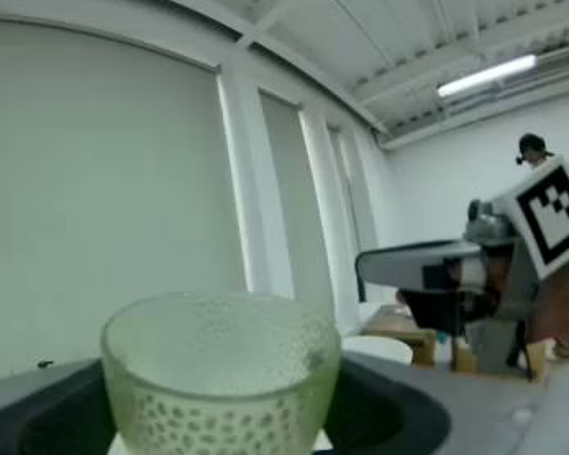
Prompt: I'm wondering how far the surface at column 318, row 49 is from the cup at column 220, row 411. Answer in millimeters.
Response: 3252 millimeters

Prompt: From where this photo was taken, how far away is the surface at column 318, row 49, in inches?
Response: The camera is 100.5 inches from the surface at column 318, row 49.

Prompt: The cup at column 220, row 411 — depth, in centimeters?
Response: Approximately 5.9 centimeters.

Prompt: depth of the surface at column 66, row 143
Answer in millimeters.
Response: 900 millimeters or so.

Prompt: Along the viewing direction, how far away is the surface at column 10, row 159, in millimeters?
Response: 662 millimeters or so.

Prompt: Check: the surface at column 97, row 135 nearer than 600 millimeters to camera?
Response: No

